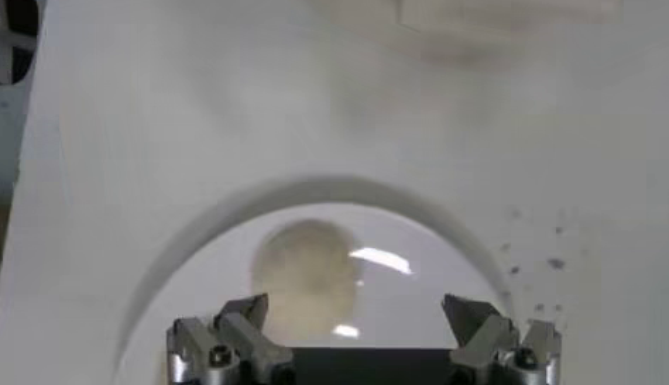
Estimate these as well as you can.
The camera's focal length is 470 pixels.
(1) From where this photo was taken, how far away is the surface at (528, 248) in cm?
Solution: 40.8 centimetres
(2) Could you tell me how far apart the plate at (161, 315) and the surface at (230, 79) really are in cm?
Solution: 18.9 centimetres
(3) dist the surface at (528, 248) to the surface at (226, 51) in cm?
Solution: 30.6 centimetres
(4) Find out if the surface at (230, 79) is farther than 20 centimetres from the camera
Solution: yes
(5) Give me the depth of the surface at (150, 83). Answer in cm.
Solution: 36.8 centimetres
